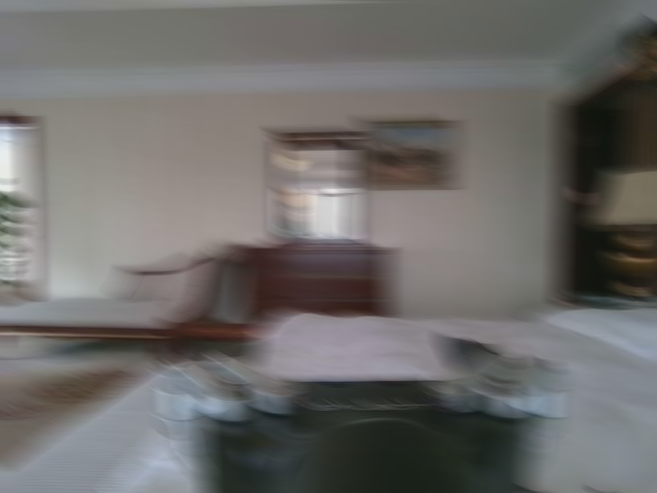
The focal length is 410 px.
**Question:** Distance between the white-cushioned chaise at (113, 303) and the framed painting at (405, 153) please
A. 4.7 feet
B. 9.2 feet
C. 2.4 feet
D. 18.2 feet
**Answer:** B

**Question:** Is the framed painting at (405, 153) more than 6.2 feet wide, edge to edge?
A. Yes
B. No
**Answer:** B

